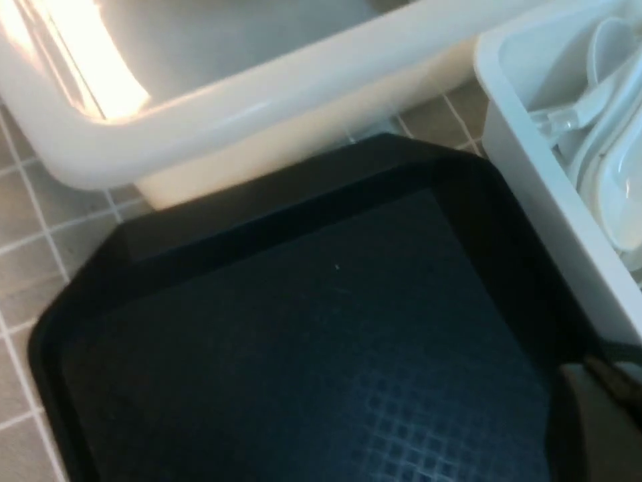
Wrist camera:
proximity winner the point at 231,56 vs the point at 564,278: the point at 564,278
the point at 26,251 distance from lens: 14.5 inches
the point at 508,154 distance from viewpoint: 14.1 inches
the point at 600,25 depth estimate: 14.1 inches
